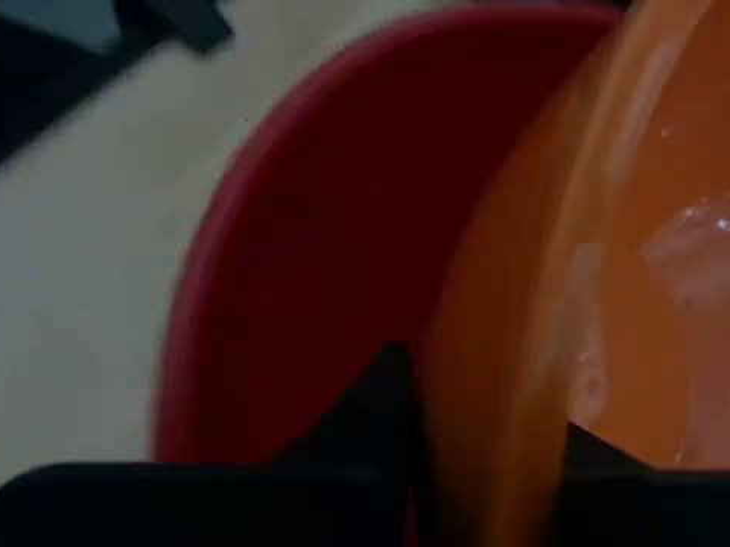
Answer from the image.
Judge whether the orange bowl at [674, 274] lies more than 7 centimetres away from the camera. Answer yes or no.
yes
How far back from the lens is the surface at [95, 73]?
around 24.5 centimetres
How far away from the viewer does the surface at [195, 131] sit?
around 24.7 centimetres
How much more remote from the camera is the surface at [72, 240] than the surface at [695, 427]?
around 6.6 centimetres
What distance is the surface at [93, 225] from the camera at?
around 21.3 centimetres
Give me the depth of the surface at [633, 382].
around 13.7 centimetres
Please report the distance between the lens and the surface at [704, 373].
around 14.3 centimetres
